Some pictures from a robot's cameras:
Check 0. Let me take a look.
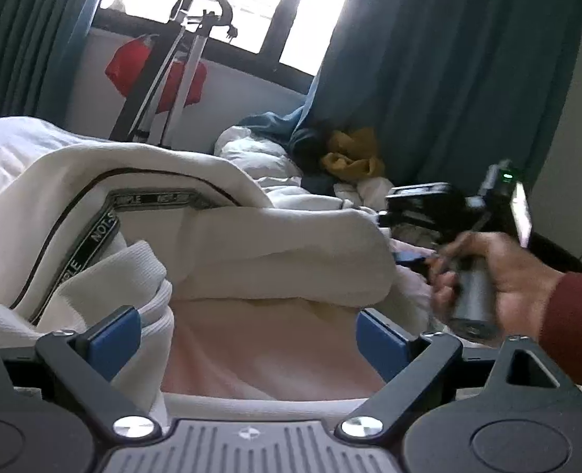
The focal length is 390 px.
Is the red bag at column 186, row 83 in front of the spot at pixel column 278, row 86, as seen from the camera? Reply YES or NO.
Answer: YES
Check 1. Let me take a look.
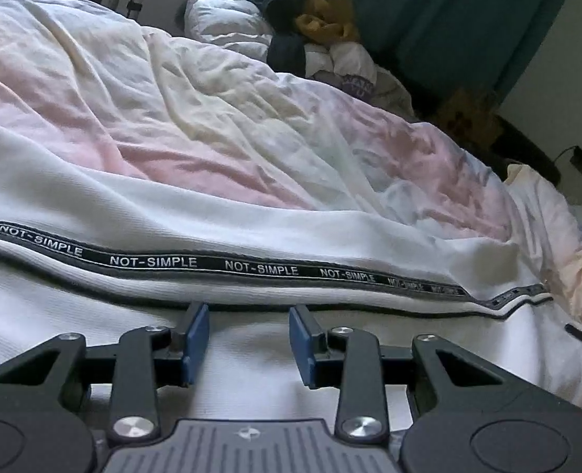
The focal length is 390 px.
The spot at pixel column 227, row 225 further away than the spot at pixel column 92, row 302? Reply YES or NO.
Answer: YES
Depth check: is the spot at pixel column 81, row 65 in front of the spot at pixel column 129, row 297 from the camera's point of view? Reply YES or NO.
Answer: NO
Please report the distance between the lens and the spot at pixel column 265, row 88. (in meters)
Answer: 0.51 m
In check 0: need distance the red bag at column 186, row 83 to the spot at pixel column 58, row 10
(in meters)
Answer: 0.71 m
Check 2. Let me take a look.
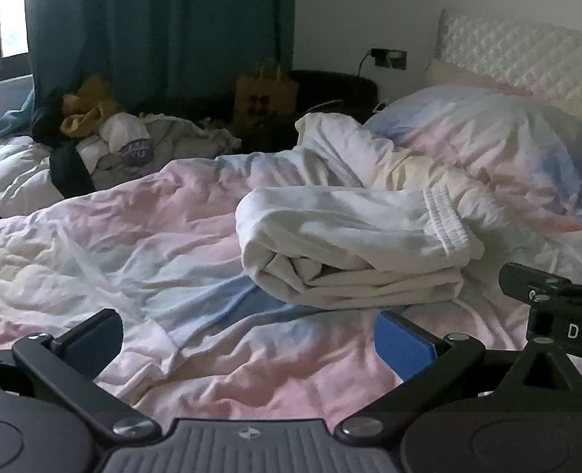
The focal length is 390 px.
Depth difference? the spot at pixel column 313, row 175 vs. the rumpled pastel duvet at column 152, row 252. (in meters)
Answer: 0.22 m
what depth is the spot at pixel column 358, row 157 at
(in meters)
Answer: 0.87 m
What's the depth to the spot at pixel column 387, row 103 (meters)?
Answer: 1.78 m
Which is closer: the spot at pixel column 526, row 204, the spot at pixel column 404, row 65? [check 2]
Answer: the spot at pixel column 526, row 204
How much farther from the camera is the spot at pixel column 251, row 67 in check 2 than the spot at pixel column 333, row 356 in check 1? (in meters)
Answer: 1.87 m
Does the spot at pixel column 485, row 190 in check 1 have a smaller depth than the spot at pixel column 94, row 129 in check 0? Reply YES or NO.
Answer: YES
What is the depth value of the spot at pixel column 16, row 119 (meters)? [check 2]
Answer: 1.16 m
